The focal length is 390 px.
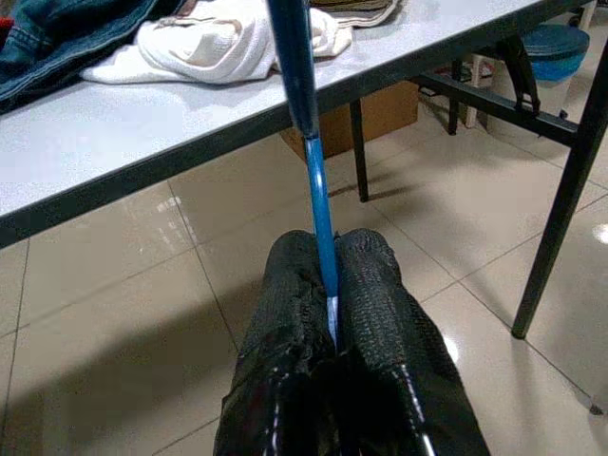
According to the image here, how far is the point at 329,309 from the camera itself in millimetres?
70

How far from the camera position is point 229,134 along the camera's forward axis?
213 millimetres

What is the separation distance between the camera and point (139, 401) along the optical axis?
2.808 ft

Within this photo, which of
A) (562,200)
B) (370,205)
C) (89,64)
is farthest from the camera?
(370,205)

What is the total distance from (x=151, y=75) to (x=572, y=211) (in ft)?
2.123

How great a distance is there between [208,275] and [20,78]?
872mm

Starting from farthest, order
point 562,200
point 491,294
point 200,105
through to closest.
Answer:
point 491,294
point 562,200
point 200,105

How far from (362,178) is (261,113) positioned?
3.396 ft

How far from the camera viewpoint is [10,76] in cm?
30.5

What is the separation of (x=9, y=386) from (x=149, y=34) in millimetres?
1071

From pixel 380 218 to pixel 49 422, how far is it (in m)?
0.980

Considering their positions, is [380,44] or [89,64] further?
[89,64]

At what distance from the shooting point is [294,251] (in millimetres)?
81

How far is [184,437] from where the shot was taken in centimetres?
79.6

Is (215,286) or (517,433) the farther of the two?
(215,286)

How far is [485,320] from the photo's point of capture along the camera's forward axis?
0.883m

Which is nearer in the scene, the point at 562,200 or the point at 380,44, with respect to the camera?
the point at 380,44

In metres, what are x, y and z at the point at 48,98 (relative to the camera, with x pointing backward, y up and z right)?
(-0.284, 0.092, -0.190)

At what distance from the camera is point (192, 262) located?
118.0 cm

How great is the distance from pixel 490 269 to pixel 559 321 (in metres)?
0.185

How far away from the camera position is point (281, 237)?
0.089 meters

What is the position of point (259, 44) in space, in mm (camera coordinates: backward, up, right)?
(-231, 108, -27)

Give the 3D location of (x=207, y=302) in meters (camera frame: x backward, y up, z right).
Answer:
(-1.042, -0.218, -0.264)
